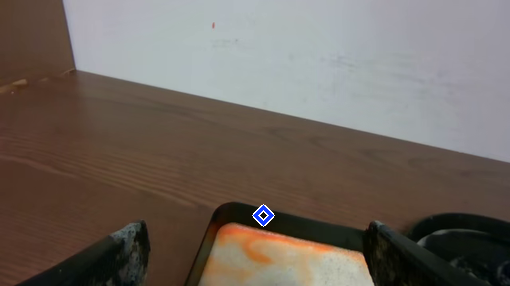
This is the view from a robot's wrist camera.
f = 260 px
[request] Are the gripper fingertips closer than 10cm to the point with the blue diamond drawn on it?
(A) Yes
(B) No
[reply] B
